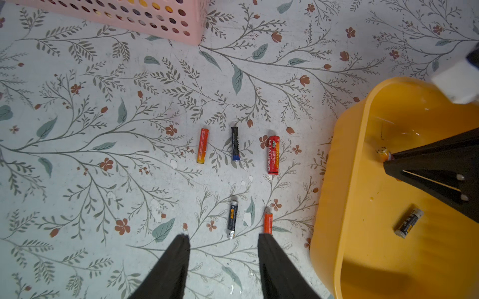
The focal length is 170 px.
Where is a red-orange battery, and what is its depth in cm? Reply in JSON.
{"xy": [203, 137], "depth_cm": 21.9}
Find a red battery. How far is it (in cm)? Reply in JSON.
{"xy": [273, 148], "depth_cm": 22.0}
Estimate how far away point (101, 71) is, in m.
0.231
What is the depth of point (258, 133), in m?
0.233
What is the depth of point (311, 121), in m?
0.239
